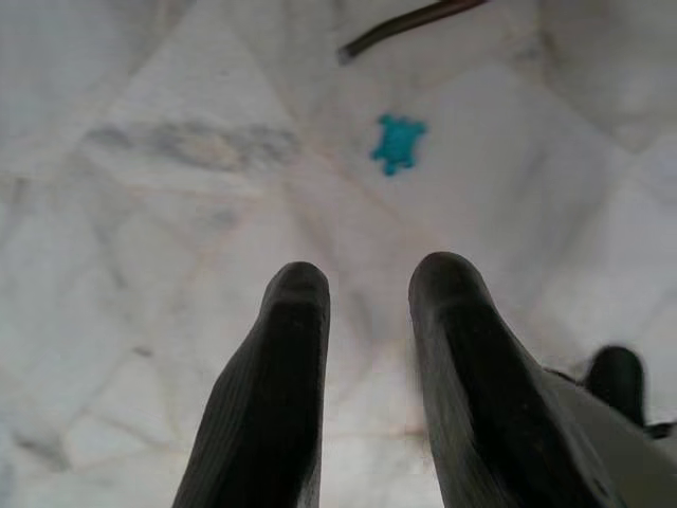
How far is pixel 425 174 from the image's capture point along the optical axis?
0.638 metres

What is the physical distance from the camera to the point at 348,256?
650 mm

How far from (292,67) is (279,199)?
214mm

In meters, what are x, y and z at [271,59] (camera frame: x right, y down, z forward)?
(-0.117, -0.317, 0.691)

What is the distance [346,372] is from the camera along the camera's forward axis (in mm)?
644

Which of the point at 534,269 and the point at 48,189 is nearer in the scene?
the point at 534,269

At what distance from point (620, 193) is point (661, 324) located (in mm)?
189

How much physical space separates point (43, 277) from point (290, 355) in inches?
34.69

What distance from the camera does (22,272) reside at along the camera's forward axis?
30.71 inches

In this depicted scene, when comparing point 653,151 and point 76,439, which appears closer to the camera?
point 653,151

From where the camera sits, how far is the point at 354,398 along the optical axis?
2.100 ft

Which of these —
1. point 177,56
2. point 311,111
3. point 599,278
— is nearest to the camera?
point 599,278

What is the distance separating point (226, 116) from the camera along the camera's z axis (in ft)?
2.289

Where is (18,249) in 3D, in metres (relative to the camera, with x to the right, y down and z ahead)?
(-0.602, -0.013, 0.790)

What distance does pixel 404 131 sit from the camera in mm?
628

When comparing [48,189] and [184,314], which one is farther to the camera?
[48,189]

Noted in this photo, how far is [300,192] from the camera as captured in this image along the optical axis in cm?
66.4

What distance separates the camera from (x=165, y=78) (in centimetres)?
76.4

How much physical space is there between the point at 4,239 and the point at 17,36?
1.369ft

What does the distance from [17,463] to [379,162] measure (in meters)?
0.791

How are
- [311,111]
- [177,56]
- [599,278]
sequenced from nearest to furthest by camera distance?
[599,278] < [311,111] < [177,56]

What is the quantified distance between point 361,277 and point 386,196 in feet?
0.419

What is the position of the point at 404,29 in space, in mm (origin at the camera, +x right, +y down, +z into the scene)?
(81, -301, 567)
